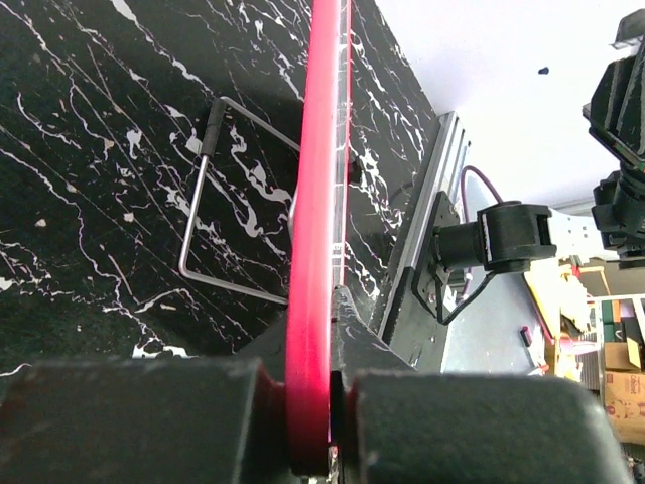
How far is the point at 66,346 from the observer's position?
0.712 ft

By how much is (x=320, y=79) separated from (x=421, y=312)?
466 mm

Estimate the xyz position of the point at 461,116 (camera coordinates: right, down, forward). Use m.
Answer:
(0.263, -0.248, 0.749)

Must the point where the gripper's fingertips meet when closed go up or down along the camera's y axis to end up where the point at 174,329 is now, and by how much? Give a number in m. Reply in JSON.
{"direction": "down", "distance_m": 0.038}

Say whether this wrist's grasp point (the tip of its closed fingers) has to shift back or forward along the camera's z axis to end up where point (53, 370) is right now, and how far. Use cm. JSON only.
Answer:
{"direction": "back", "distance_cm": 11.4}

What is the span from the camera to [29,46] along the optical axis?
22.9 cm

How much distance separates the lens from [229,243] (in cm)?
31.1

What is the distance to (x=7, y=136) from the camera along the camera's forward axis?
21.3 centimetres

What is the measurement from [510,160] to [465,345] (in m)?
0.423

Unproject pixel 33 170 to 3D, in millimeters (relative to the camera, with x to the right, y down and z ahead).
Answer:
(-164, -42, 220)

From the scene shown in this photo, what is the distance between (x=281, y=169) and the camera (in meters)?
0.368

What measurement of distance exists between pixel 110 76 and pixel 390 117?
0.377m

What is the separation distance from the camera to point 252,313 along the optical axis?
0.316 metres

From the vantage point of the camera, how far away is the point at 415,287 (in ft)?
1.655

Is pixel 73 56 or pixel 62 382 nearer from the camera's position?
pixel 62 382

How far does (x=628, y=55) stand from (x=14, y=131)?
1.142ft

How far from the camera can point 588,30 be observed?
1.855ft

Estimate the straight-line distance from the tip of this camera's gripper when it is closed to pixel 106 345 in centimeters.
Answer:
15.8

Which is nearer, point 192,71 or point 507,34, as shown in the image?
point 192,71

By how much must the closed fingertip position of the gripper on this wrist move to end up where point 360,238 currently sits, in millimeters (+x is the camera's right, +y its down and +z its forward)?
(43, -27, 297)

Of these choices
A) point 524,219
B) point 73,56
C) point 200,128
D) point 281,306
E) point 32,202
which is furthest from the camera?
point 524,219

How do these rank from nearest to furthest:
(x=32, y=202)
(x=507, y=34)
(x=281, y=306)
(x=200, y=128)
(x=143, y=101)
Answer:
1. (x=32, y=202)
2. (x=143, y=101)
3. (x=200, y=128)
4. (x=281, y=306)
5. (x=507, y=34)

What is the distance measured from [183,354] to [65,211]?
0.117 metres

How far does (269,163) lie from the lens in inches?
14.10

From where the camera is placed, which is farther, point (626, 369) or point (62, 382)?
point (626, 369)

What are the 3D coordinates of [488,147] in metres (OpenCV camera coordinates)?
(0.334, -0.199, 0.795)

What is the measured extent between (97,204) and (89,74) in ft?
0.283
